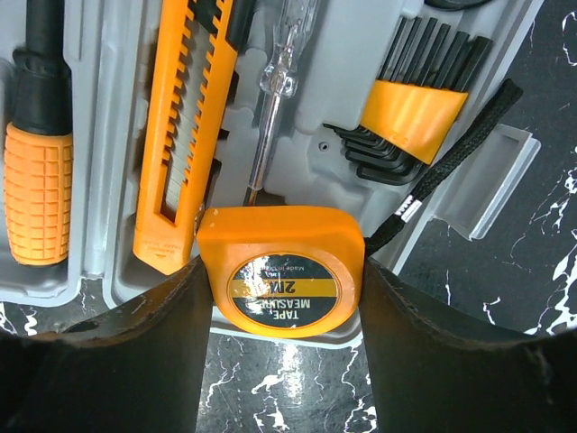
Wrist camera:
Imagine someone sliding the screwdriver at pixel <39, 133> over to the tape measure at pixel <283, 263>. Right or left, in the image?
Right.
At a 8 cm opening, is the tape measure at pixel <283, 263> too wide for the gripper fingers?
No.
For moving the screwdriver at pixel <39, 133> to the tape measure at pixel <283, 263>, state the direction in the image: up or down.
Down.
